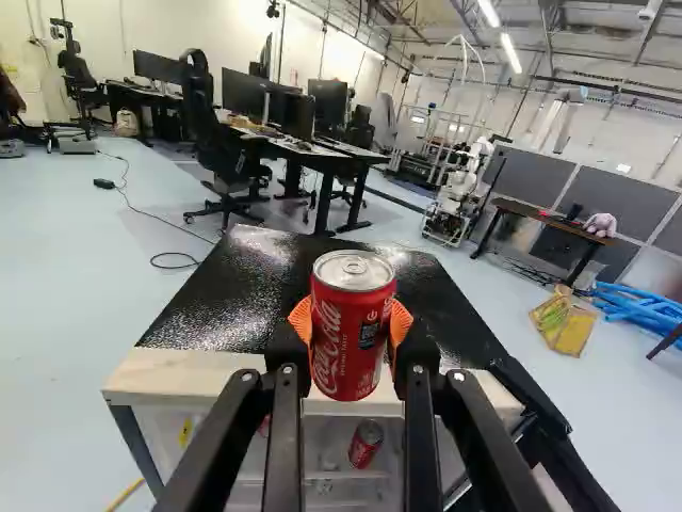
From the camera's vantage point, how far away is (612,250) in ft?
8.522

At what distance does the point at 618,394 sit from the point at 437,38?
314.02 inches

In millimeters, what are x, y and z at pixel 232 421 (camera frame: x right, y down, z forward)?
(-48, 63, 103)

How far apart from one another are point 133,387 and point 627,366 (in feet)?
8.916

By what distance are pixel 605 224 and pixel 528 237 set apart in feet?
2.460

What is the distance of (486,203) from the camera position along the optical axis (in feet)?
9.990

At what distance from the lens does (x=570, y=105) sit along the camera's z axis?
2.644 meters

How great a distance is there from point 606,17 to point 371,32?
4.763 m

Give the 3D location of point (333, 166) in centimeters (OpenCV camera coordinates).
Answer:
(-12.5, -70.5, 178.9)

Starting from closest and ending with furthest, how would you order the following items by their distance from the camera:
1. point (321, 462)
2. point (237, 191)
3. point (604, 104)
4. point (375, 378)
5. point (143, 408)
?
point (375, 378)
point (143, 408)
point (321, 462)
point (237, 191)
point (604, 104)

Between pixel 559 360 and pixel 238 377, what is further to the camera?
pixel 559 360

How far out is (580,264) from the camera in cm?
246.4

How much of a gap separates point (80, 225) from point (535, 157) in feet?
13.803

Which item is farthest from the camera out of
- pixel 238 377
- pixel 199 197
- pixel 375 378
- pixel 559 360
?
pixel 199 197

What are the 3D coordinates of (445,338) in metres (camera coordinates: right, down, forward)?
(0.139, 0.105, 0.373)

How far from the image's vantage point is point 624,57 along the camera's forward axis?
502.7 centimetres

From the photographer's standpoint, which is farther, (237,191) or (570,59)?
(570,59)

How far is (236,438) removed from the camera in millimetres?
105

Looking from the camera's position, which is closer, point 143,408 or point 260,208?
point 143,408

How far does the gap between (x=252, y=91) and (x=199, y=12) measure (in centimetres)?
376.3

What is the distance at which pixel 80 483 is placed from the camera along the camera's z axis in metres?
0.684

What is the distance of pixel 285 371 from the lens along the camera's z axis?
0.124 meters

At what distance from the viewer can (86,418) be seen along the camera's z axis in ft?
2.712
